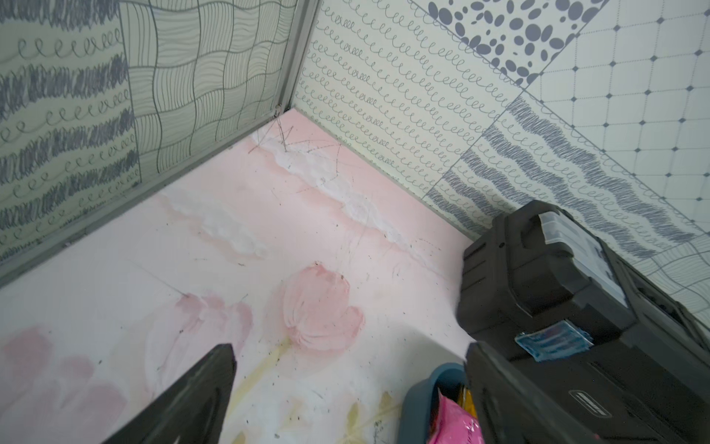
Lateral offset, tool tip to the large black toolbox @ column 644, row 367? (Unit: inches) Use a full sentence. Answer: Taken left-right from the claw, the large black toolbox @ column 644, row 367 is located 14.0 inches to the right.
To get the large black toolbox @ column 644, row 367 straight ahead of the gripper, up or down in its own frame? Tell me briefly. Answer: The gripper should go down.
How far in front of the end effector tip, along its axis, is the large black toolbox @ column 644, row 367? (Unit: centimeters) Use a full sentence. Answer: Ignoring sideways offset, the large black toolbox @ column 644, row 367 is ahead of the fingertips along the approach axis by 12.8 centimeters.
